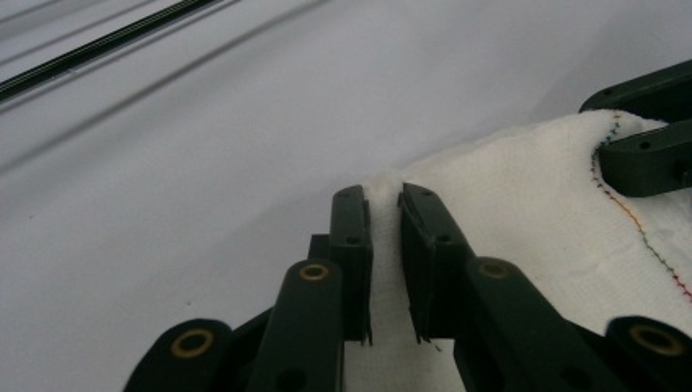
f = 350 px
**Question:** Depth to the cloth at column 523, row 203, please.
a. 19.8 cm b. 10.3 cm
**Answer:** b

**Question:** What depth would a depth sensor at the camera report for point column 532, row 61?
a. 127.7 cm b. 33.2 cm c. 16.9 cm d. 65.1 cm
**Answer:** c

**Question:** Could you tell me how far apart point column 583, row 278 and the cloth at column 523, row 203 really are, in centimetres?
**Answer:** 2.7 cm

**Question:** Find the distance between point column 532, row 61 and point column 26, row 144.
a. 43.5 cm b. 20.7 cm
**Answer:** b

